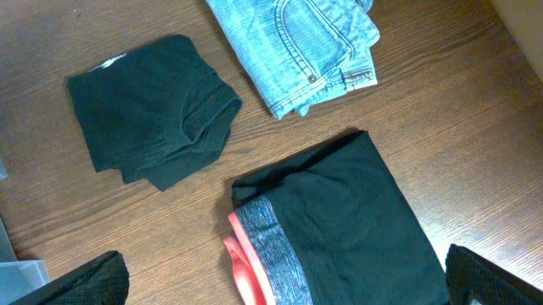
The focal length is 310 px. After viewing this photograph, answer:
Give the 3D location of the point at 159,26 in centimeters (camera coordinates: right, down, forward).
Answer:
(-14.1, -15.9, 39.3)

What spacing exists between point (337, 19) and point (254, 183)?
0.206m

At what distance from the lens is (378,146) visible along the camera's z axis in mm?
372

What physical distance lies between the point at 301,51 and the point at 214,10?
0.117 metres

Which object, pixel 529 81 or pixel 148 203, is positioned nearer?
pixel 148 203

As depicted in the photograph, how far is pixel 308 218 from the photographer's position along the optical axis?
1.070 feet

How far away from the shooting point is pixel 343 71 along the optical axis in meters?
0.351

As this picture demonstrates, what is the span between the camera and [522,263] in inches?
13.84

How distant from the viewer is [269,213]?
0.318 m

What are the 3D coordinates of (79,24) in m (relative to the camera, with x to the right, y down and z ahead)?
(-0.242, -0.161, 0.390)

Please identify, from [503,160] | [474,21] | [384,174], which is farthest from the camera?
[474,21]

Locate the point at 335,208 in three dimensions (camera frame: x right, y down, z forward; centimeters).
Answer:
(7.0, 6.1, 33.6)

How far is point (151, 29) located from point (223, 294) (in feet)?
1.082

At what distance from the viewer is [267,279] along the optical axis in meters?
0.289

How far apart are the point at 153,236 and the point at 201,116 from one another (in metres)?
0.144

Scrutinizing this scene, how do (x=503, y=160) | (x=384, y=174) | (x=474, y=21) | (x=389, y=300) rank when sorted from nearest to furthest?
(x=389, y=300), (x=384, y=174), (x=503, y=160), (x=474, y=21)

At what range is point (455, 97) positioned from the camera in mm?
386

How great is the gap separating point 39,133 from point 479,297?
0.436 m

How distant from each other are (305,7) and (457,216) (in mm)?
301

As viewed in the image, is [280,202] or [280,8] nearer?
[280,202]

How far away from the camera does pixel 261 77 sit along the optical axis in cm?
34.8

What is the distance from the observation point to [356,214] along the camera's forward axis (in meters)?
0.338
